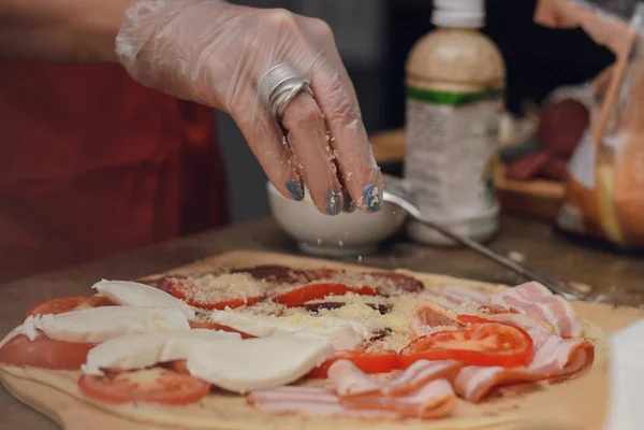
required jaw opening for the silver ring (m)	0.020
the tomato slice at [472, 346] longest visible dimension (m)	0.064
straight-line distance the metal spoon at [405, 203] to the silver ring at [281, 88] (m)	0.161
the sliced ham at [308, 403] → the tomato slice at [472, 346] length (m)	0.092
